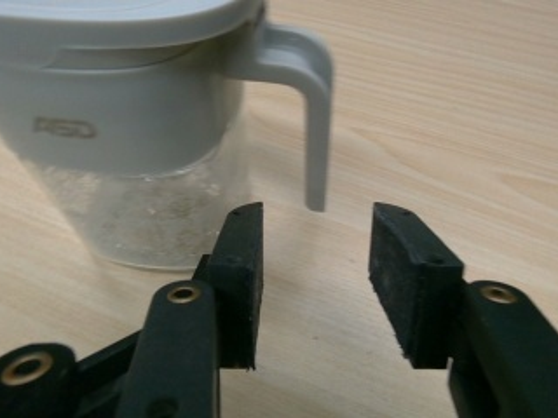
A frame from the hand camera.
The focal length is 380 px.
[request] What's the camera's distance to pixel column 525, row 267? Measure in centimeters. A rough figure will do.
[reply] around 18 centimeters
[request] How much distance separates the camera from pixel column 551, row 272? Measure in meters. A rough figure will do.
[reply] around 0.18 meters
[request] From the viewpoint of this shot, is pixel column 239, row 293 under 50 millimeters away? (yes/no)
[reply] no
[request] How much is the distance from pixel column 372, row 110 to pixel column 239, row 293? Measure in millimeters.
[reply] around 199 millimeters
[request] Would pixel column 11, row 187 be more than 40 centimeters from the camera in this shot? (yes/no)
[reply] no
